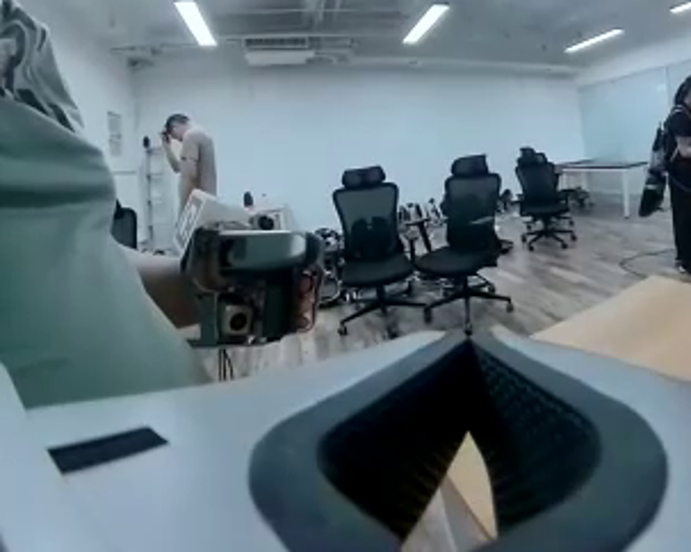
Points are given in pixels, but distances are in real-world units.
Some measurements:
So how far is pixel (548, 53) from pixel (635, 138)?

Approximately 2.26 m

How far away from the viewer does pixel (334, 76) sit?

Approximately 4.92 m

Which sits further from the lens, pixel (657, 158) or pixel (548, 53)?

Pixel (548, 53)

How far from pixel (334, 76) is pixel (657, 252)?

Approximately 5.08 m

Depth to pixel (381, 277), please.

Approximately 2.42 m

Depth reading at pixel (635, 138)?

Approximately 4.03 m

